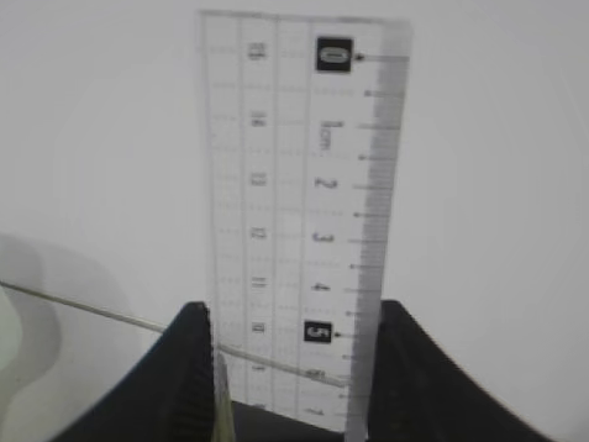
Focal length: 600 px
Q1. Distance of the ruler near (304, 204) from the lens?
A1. 9.5 centimeters

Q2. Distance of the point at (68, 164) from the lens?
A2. 43.1 centimeters

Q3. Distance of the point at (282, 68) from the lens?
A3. 8.5 centimeters

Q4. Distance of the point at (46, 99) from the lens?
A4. 49.7 centimeters

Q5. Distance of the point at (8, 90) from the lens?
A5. 51.0 centimeters

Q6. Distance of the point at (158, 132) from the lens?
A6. 45.6 centimeters

